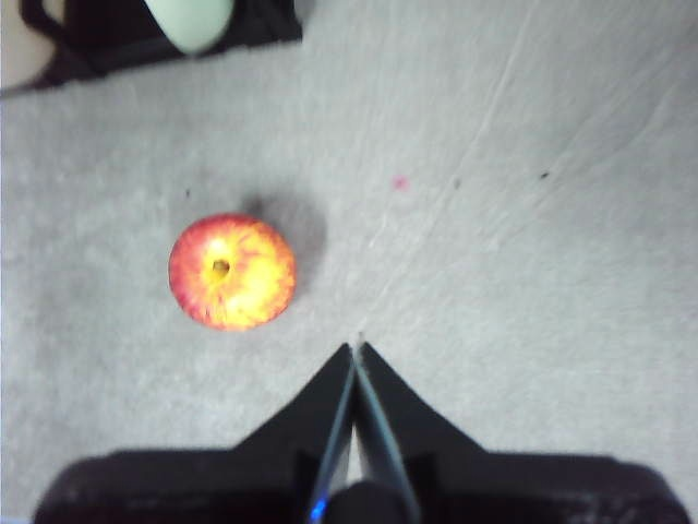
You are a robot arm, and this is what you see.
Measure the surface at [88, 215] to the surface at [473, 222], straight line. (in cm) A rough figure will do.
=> 30 cm
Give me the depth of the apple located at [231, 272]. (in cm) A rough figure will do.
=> 29 cm
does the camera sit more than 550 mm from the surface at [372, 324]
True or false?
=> false
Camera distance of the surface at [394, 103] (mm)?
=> 338 mm
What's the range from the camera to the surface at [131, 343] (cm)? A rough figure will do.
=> 38 cm
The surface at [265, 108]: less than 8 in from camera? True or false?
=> false
